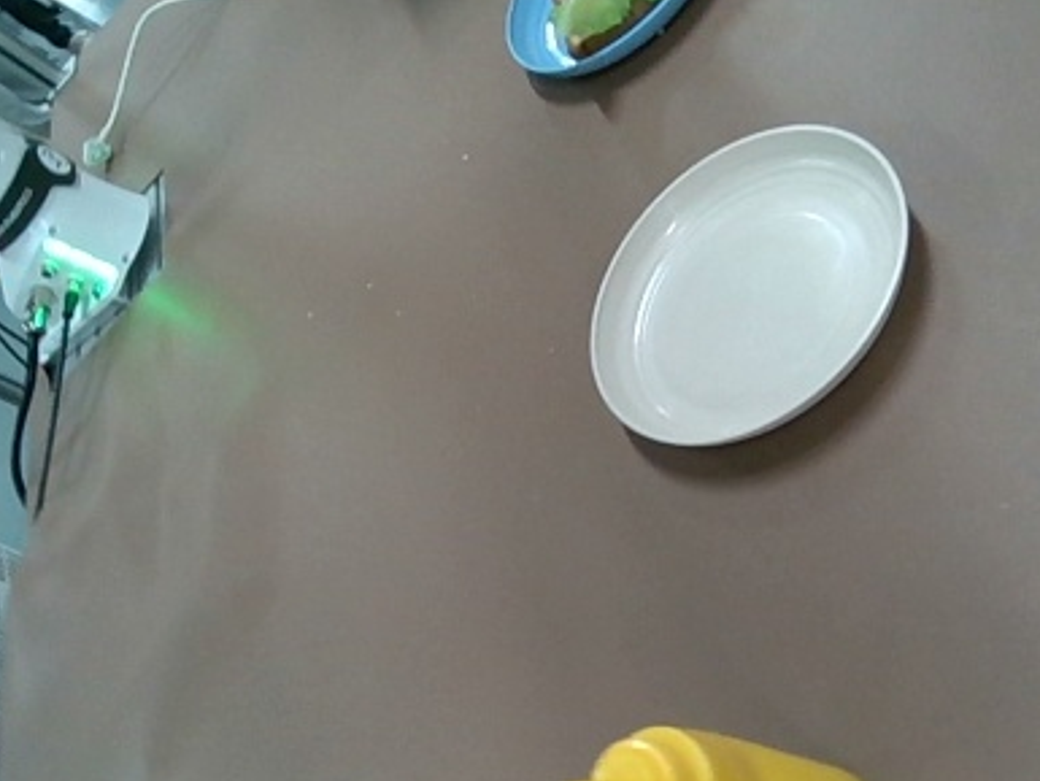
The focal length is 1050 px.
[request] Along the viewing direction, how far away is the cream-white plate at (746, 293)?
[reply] 0.598m, roughly.
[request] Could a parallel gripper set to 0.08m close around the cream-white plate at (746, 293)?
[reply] No
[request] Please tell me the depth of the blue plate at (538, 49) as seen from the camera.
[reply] 0.801m.
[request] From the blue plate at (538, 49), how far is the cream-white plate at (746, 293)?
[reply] Estimated: 0.334m.
